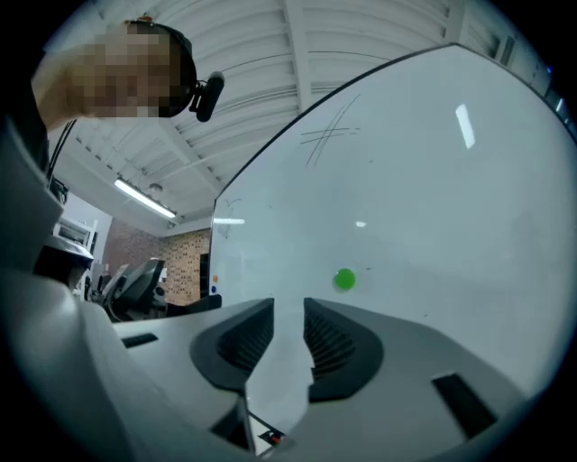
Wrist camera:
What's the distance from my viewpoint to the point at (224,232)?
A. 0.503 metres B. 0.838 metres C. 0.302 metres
A. 0.503 metres
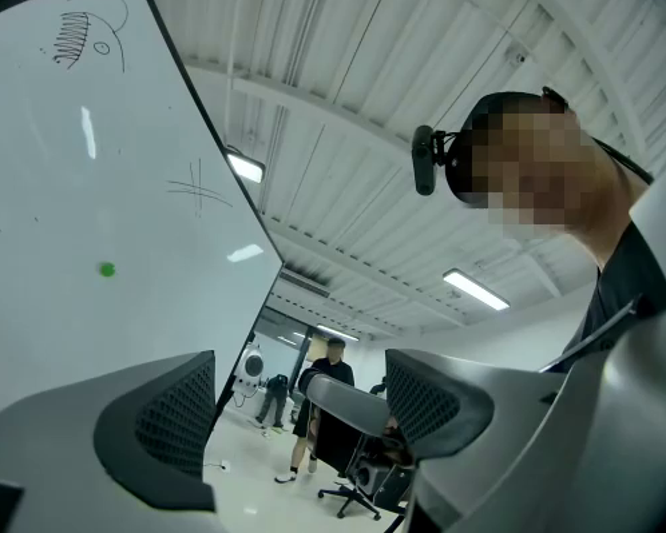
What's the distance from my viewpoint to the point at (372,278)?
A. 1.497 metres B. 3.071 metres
B. 3.071 metres
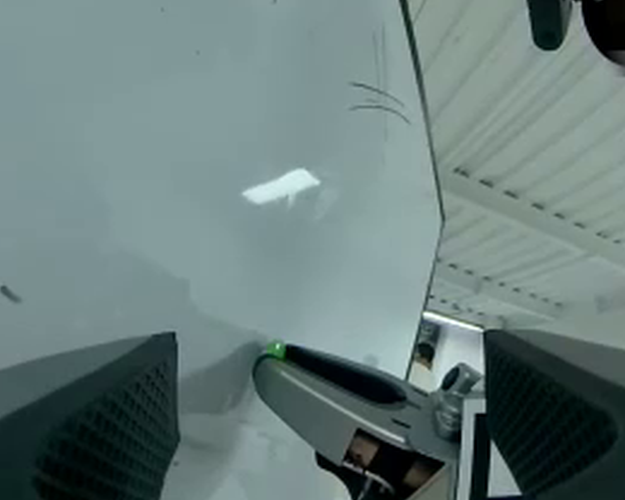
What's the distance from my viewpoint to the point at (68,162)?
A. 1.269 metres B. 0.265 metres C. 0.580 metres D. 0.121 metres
D. 0.121 metres
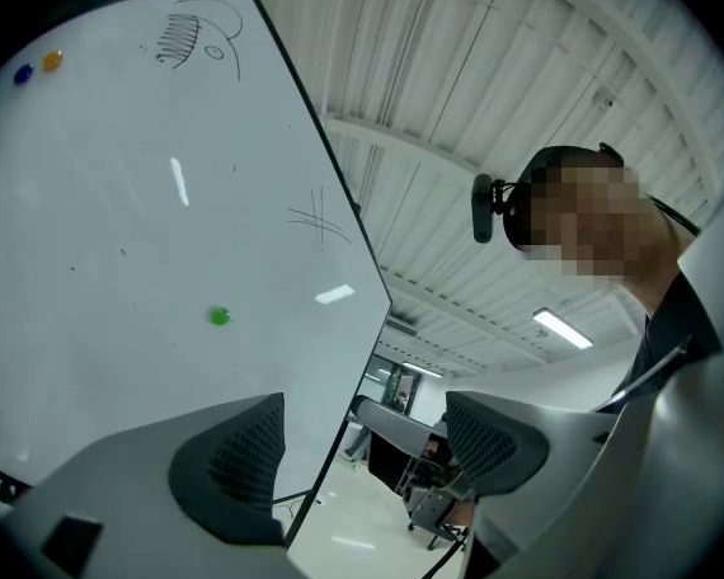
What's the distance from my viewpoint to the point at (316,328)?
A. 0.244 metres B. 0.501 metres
B. 0.501 metres
